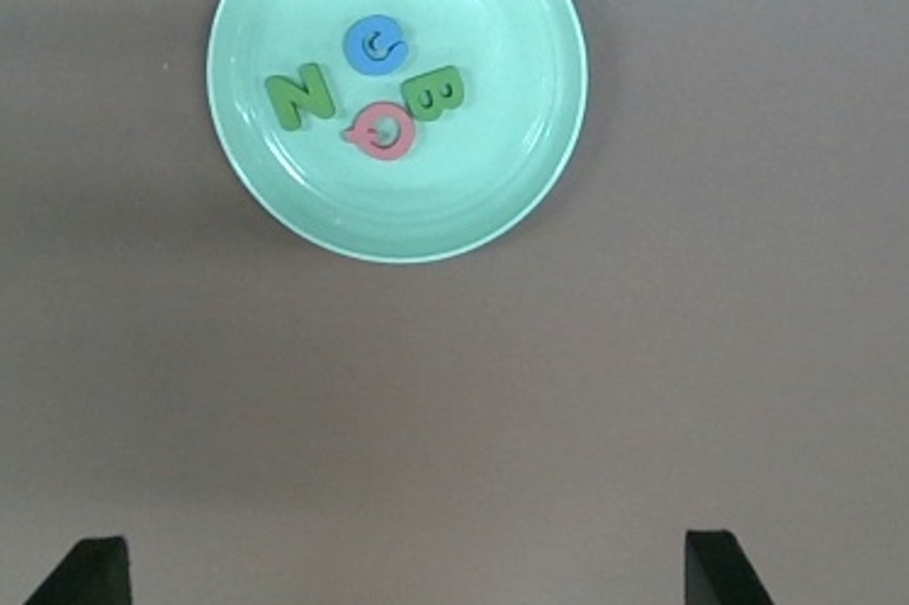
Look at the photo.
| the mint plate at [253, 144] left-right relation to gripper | left |
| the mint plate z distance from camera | 509mm |
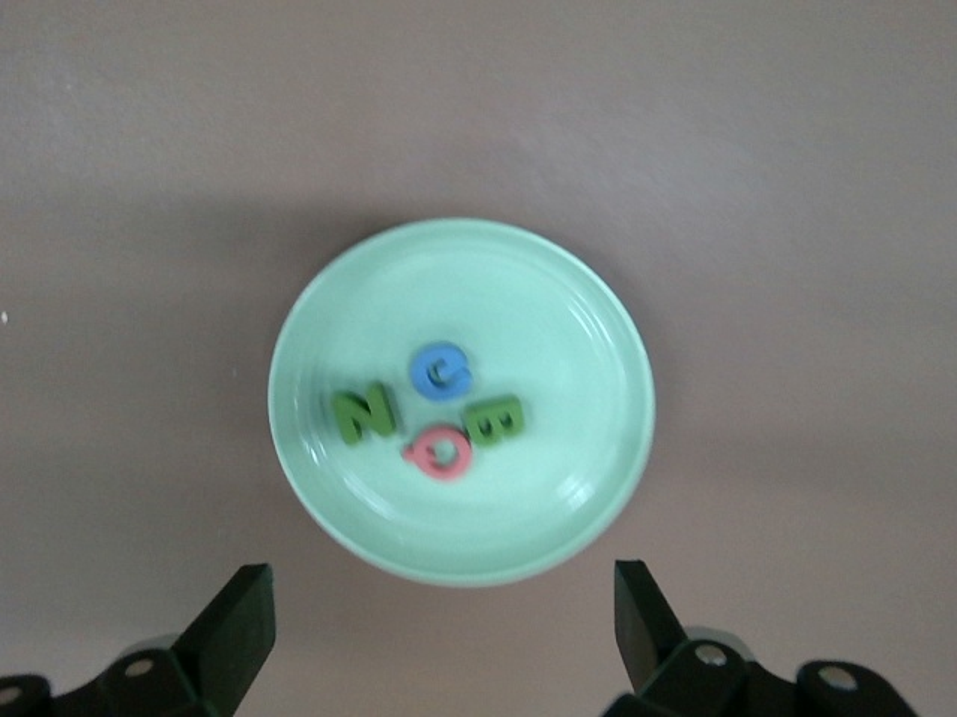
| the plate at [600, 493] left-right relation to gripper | right |
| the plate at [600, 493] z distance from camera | 314mm |
